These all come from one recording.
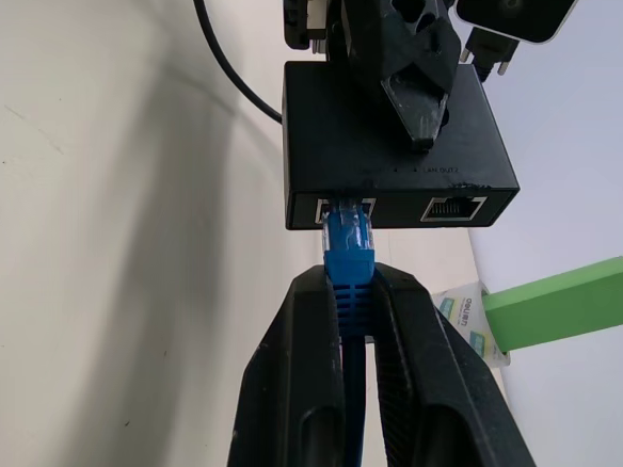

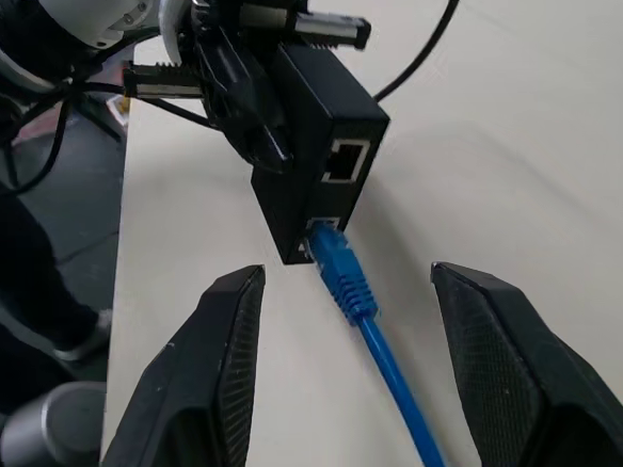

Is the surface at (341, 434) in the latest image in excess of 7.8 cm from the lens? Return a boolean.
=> true
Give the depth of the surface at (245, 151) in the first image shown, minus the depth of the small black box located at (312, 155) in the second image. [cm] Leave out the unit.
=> 13.2
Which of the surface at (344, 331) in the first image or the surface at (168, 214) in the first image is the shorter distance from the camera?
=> surface at (344, 331) in the first image
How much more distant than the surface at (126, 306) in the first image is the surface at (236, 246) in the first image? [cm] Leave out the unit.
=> 6.5
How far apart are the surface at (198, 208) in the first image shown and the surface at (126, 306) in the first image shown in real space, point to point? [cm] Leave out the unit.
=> 6.6
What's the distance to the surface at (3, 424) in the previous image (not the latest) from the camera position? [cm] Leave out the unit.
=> 10.7
